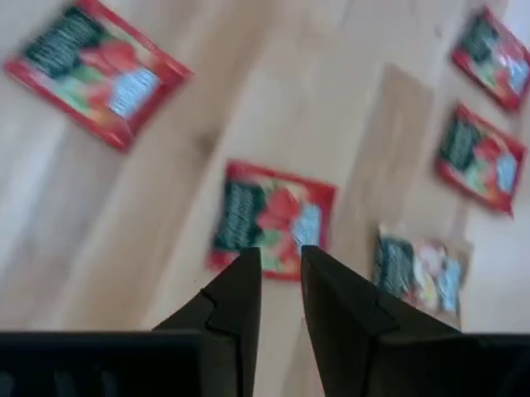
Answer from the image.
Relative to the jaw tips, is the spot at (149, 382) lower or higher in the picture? lower
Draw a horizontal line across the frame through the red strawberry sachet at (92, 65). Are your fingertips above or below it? below
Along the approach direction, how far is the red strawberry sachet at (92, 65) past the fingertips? 0.116 m
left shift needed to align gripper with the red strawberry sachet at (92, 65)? yes
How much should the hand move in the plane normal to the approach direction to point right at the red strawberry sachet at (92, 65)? left: 0.099 m; up: 0.059 m
